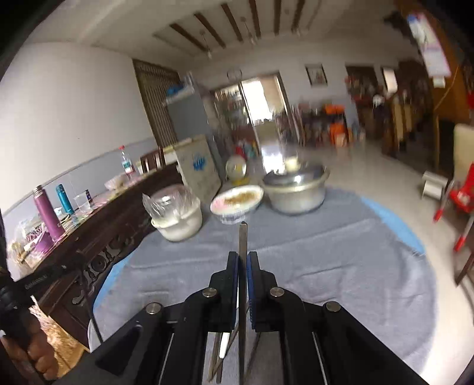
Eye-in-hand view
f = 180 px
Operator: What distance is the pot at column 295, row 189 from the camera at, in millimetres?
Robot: 457 mm from the camera.
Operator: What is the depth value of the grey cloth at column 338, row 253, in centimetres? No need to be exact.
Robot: It's about 34 cm away.
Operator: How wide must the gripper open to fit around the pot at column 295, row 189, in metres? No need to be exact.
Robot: Best guess: 0.19 m.
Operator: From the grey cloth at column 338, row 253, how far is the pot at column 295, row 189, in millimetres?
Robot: It's about 199 mm.
